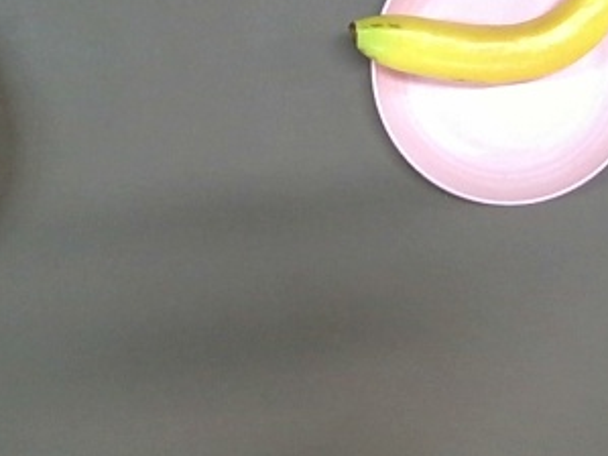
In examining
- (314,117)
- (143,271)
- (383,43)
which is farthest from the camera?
(143,271)

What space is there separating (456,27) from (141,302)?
330mm

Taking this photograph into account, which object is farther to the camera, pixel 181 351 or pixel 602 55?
pixel 181 351

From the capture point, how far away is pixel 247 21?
594mm

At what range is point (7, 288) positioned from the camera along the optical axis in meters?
0.675

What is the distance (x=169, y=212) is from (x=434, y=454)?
28.9cm

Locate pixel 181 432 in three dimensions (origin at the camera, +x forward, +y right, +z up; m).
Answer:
(0.677, -0.099, -0.170)

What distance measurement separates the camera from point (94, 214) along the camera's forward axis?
0.647 metres

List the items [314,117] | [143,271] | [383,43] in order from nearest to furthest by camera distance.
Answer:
[383,43] → [314,117] → [143,271]

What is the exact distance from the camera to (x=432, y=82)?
564mm

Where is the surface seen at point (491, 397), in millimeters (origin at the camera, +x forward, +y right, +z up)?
(621, 151, -137)

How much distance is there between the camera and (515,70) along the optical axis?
0.523 m

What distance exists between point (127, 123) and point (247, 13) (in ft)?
0.411

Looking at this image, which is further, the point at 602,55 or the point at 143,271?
the point at 143,271

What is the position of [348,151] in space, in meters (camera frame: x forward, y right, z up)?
(0.600, 0.035, 0.058)

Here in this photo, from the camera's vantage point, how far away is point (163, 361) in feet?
2.183

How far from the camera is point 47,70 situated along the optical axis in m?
0.629

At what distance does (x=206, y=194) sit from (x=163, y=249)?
0.057 m

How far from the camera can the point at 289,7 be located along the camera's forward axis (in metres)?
0.586

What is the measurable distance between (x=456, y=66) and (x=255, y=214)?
19.7cm

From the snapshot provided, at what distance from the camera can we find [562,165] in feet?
1.823

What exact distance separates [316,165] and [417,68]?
0.385ft
